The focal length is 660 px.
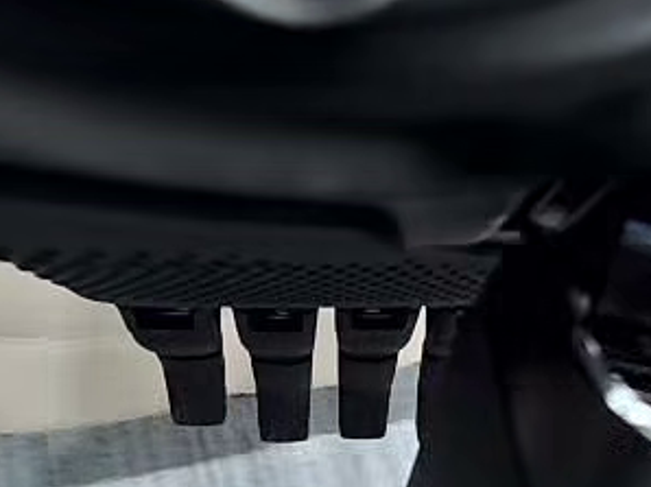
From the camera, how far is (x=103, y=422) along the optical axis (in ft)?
2.138

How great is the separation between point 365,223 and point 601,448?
0.032m

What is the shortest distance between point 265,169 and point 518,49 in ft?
0.081

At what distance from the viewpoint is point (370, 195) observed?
0.217 ft

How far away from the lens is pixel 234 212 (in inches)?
2.71

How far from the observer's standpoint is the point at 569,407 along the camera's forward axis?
0.062 meters

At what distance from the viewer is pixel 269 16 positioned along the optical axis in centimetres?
5.9

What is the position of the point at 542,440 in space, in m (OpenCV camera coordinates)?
(0.022, 0.019, 0.062)

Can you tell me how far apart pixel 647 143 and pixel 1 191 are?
0.063m

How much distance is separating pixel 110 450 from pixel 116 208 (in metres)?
0.644

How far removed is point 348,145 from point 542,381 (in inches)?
1.18

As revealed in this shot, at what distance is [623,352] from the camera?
68mm

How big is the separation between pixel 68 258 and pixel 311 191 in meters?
0.034

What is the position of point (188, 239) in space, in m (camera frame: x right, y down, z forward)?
(-0.015, 0.000, 0.073)

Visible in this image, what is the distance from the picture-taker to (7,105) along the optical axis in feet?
0.208

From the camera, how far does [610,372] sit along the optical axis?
0.208ft

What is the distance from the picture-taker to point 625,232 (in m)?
0.066

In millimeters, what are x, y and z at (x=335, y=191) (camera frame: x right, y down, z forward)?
(1, -5, 66)
